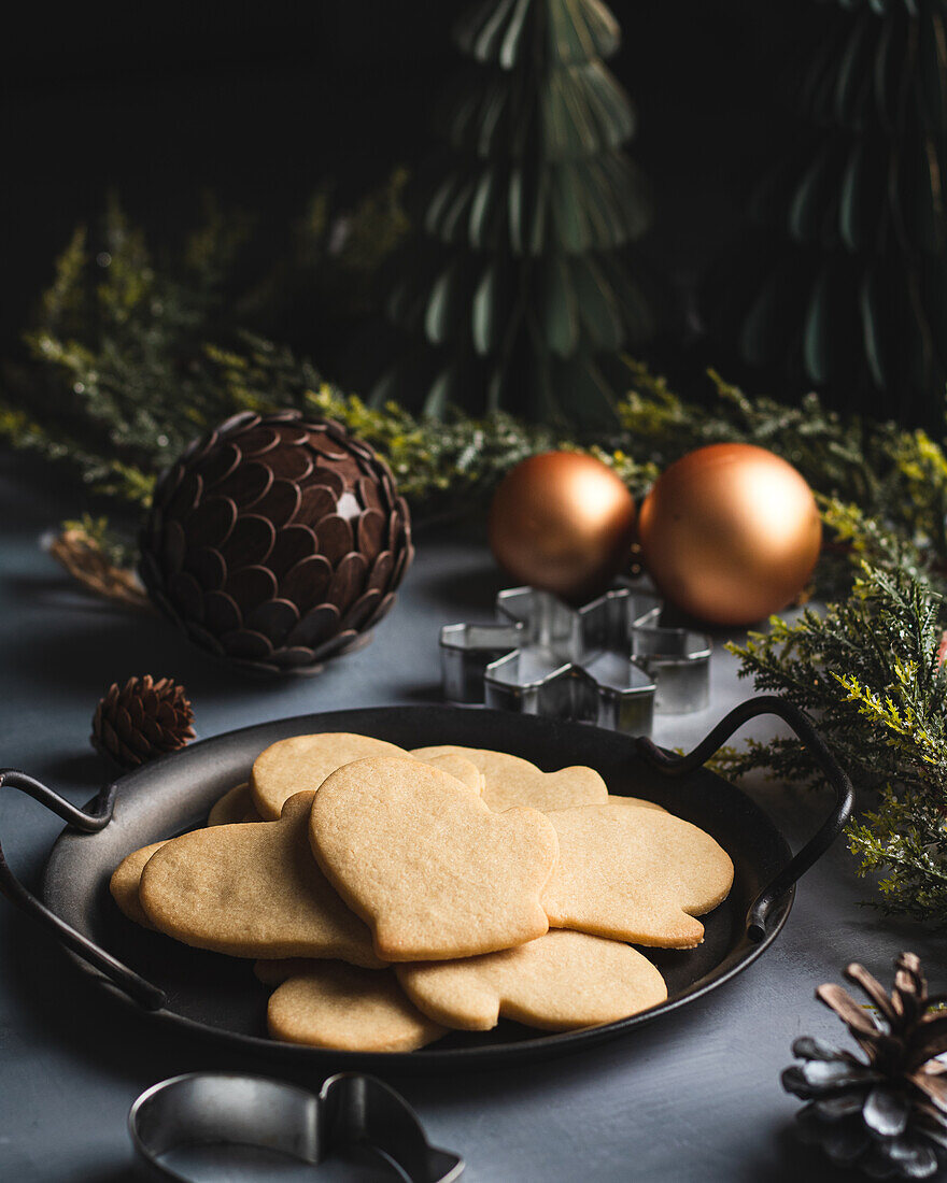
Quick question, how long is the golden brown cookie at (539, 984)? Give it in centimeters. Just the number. 7.1
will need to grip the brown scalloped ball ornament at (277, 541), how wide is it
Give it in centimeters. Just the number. 9.9
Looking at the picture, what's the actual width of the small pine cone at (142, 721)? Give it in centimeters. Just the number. 3.7
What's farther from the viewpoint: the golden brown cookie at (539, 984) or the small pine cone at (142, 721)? small pine cone
